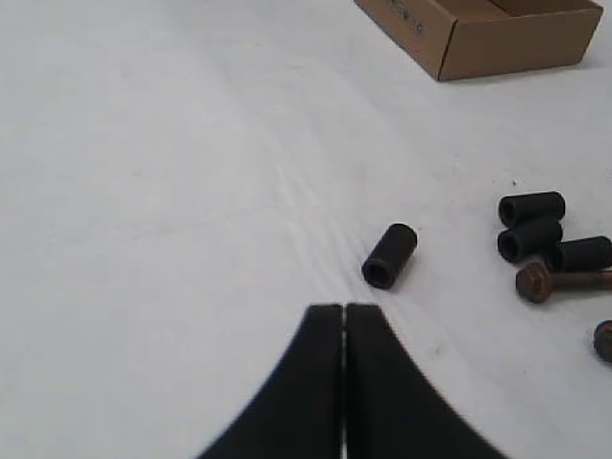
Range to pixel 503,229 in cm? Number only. 35.4
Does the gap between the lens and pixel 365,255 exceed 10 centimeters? Yes
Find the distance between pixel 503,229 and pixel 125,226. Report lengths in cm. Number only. 20.1
